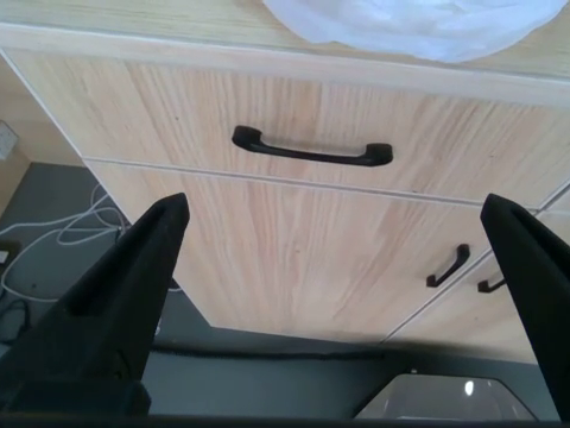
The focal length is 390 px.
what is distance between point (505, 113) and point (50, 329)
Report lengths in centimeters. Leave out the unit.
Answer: 26.5
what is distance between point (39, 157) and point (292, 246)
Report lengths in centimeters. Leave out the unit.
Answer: 95.9
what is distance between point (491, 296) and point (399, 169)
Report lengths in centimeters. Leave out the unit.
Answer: 33.4
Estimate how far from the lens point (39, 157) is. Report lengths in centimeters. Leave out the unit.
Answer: 112.1
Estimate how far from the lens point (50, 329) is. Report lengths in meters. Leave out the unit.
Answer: 0.079
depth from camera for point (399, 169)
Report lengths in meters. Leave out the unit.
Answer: 0.313
